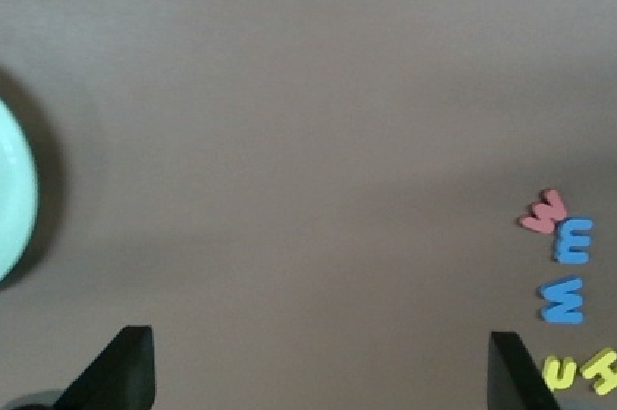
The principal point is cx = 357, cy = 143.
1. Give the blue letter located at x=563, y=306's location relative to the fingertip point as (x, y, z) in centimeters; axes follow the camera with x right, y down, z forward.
(17.6, 6.9, 29.2)
